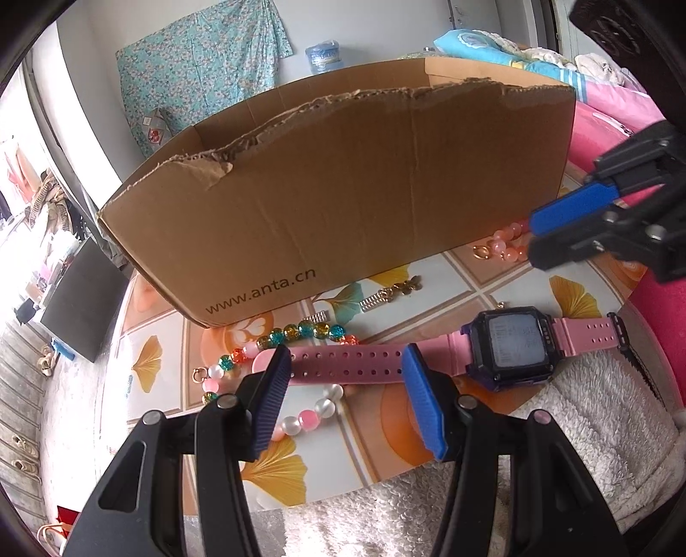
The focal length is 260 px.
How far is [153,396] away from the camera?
145 mm

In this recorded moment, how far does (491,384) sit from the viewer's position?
0.109 meters

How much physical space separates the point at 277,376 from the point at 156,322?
0.538 ft

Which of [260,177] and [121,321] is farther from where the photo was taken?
[121,321]

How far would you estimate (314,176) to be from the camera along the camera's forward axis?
0.118 m

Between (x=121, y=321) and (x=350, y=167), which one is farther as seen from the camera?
(x=121, y=321)

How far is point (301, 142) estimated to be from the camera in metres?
0.104

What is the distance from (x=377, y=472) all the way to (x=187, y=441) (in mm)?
88

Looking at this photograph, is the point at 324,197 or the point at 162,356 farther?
the point at 162,356

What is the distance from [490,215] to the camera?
166 millimetres

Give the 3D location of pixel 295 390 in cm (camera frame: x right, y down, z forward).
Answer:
(-2.7, 5.7, 13.8)

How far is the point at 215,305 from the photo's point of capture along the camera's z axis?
15.9 centimetres

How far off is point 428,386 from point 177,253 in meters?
0.136

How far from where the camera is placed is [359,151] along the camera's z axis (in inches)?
4.51

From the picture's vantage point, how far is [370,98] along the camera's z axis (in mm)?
96

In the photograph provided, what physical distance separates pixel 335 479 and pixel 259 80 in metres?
2.220

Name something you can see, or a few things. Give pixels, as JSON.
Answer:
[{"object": "dark square case", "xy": [510, 345]}, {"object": "multicoloured glass-bead bracelet", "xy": [296, 334]}]

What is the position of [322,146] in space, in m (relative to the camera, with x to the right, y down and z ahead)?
(-0.009, -0.065, 0.108)
